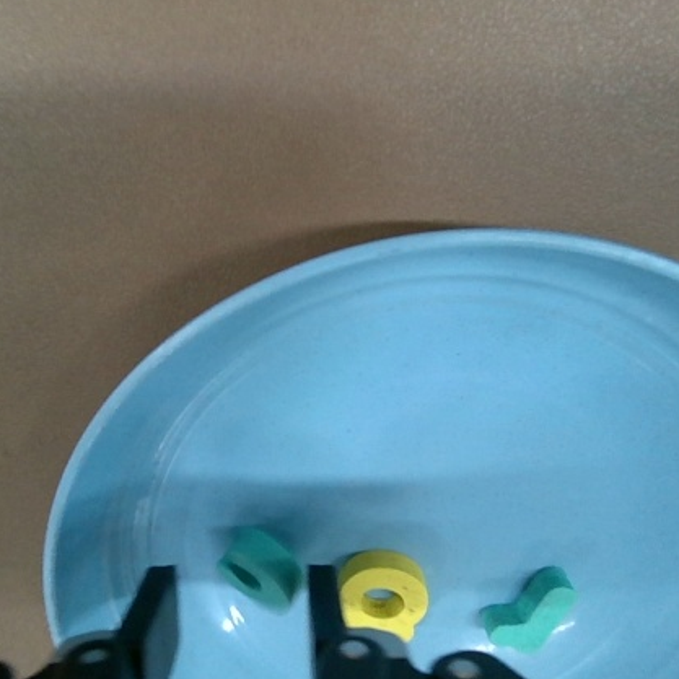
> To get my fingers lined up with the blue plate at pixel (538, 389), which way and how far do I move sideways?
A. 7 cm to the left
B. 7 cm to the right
B
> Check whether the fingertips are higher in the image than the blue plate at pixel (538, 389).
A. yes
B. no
B
